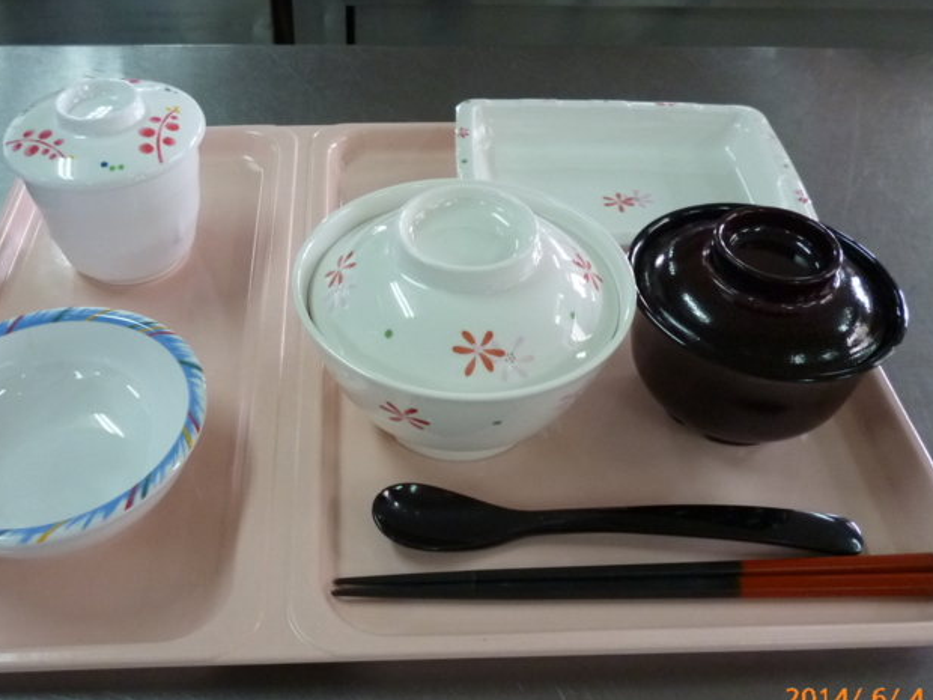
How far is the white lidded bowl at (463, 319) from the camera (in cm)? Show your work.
Edges: (294, 302), (635, 302)
Real size ≈ 13.7 cm
Size in the image = 635 − 294 = 341 px
Focal length ≈ 970 px
Distance = focal length × real size ÷ size in the image = 970 × 13.7 ÷ 341 = 39.0 cm
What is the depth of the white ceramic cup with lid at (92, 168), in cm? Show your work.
Edges: (106, 77), (106, 283)
Real size ≈ 9.8 cm
Size in the image = 283 − 77 = 206 px
Distance = focal length × real size ÷ size in the image = 970 × 9.8 ÷ 206 = 46.1 cm
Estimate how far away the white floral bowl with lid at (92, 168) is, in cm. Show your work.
Edges: (106, 77), (106, 283)
Real size ≈ 9.8 cm
Size in the image = 283 − 77 = 206 px
Distance = focal length × real size ÷ size in the image = 970 × 9.8 ÷ 206 = 46.1 cm
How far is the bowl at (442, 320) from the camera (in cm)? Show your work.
Edges: (294, 301), (635, 301)
Real size ≈ 13.7 cm
Size in the image = 635 − 294 = 341 px
Distance = focal length × real size ÷ size in the image = 970 × 13.7 ÷ 341 = 39.0 cm
